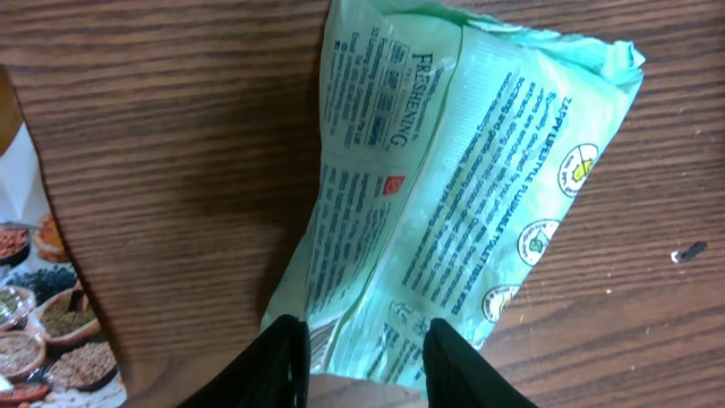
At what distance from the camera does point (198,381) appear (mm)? ~144 mm
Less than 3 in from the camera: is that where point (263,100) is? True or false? false
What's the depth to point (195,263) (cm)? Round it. ~13 cm
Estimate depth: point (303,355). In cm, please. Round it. ~9 cm
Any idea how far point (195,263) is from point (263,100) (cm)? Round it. ~6 cm
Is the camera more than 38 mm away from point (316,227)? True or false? true
